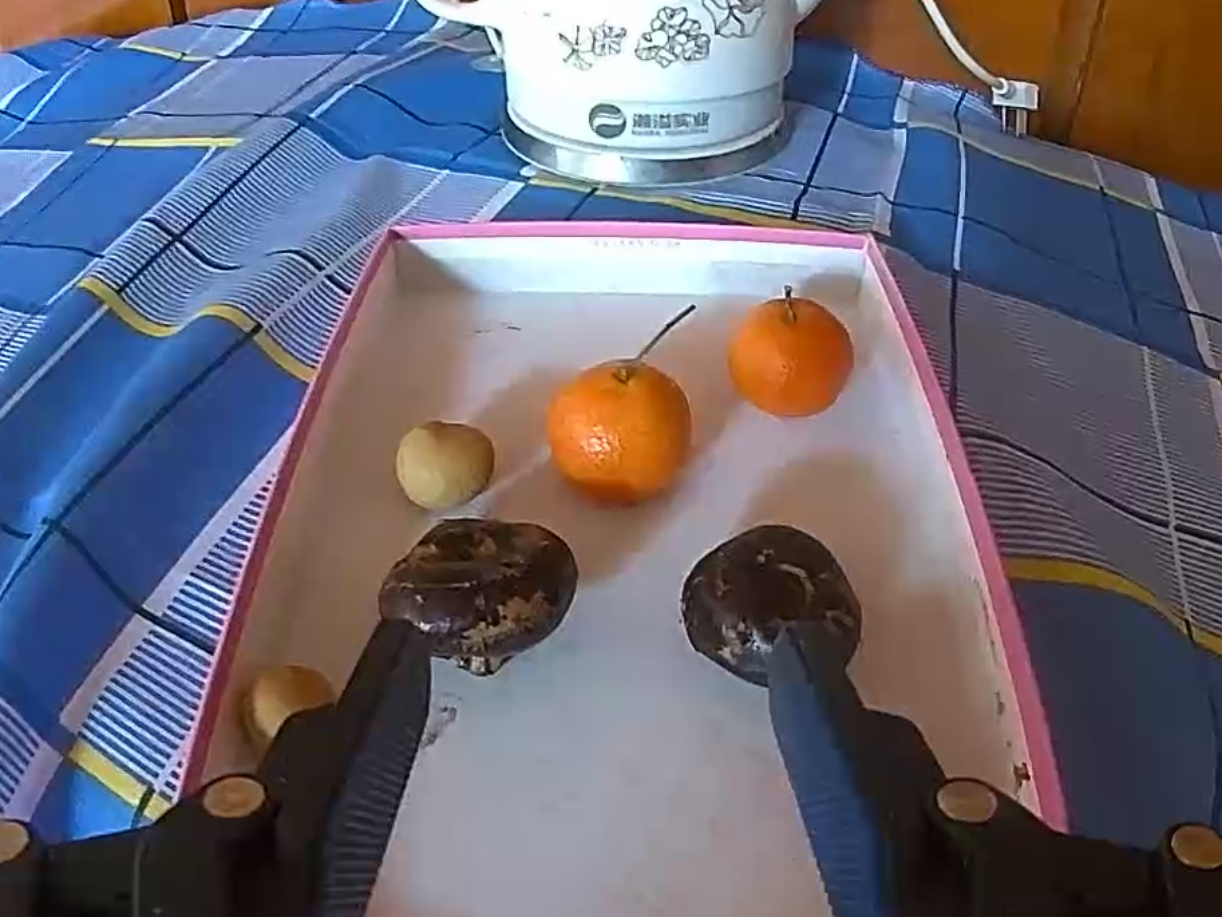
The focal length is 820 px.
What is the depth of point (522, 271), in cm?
31.2
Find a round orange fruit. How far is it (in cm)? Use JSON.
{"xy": [791, 356], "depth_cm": 24.7}
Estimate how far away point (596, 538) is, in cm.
23.2
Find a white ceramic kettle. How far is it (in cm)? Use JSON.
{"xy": [651, 0], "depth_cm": 32.4}
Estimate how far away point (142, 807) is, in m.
0.170
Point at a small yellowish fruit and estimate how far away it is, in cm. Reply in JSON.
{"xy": [442, 459], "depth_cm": 22.8}
